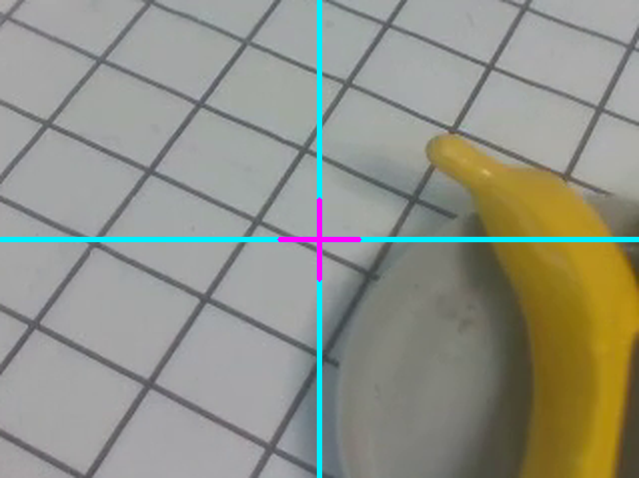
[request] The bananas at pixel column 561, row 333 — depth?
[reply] 0.401 m
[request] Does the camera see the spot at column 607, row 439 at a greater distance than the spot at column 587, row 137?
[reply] nope
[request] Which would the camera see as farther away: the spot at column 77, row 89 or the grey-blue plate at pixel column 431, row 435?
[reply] the spot at column 77, row 89
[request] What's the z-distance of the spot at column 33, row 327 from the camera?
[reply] 0.431 m
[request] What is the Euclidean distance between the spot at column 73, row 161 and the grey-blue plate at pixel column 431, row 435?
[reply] 0.175 m
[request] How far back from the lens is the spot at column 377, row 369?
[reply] 0.430 m
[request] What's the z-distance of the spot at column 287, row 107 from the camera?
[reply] 0.500 m
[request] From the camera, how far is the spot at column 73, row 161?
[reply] 0.474 m
